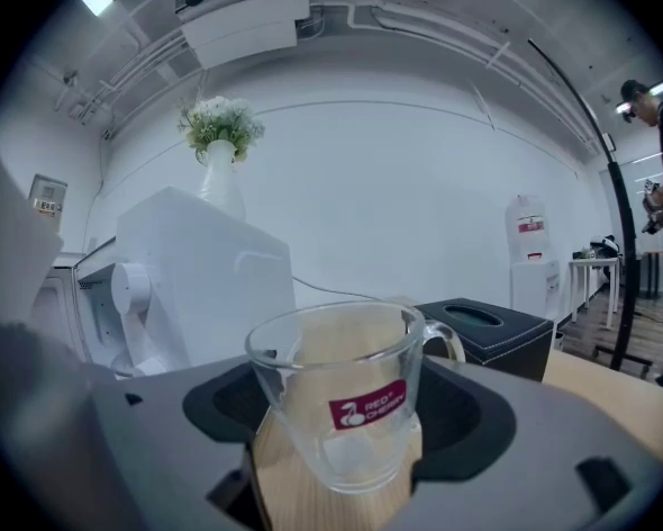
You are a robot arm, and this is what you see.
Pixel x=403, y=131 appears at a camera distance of 38.1 in.
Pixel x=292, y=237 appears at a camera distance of 36.9 in.
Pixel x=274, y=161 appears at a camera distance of 37.7 in.
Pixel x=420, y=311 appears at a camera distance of 10.6 in.
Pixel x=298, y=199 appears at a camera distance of 37.2 in.
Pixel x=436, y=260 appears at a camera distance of 36.6 in.
